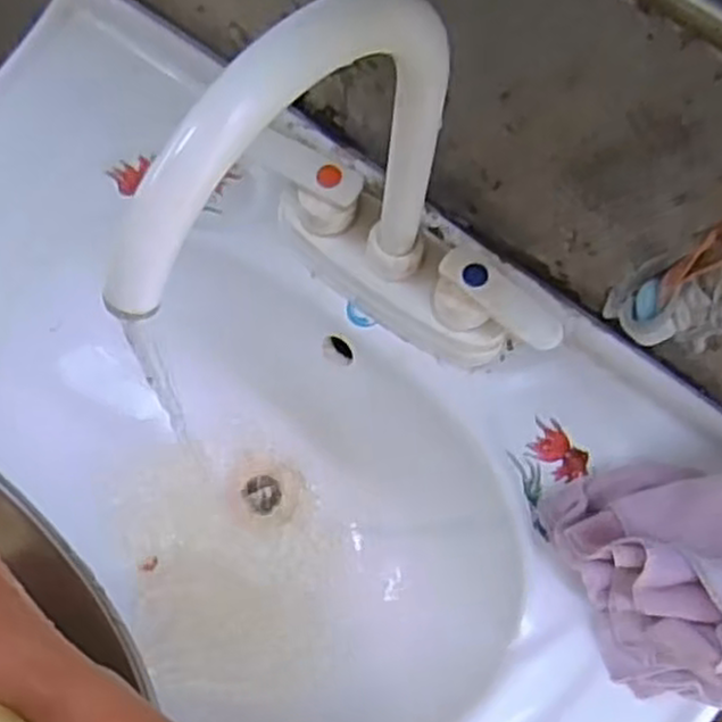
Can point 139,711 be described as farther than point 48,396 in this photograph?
No

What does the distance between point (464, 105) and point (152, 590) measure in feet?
1.254

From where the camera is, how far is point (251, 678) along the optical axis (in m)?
0.561

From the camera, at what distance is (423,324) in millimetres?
537

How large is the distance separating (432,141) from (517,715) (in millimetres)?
327

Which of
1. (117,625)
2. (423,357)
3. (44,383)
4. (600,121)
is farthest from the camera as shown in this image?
(44,383)

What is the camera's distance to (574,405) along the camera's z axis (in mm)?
556

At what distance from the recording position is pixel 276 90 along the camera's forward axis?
308 millimetres

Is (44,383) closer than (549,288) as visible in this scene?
No

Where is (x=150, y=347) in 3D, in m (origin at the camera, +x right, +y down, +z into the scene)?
(-0.163, -0.009, 0.648)

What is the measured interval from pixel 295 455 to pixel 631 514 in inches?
10.33

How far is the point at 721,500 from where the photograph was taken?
49.0 centimetres

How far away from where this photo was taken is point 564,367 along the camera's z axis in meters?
0.558

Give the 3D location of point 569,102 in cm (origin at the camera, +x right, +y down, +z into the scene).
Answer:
(9.3, -11.6, 44.0)

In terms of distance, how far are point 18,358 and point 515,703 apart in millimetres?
417

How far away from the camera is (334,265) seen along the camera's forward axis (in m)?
0.552

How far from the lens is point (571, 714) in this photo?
0.498 metres

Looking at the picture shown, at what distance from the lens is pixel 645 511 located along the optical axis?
0.505 metres

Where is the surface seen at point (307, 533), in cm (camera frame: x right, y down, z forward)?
(-4.2, 13.6, 65.3)

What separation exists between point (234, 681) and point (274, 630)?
0.052 metres

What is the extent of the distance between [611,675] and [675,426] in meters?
0.154

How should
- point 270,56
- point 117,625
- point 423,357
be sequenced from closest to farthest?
1. point 270,56
2. point 117,625
3. point 423,357
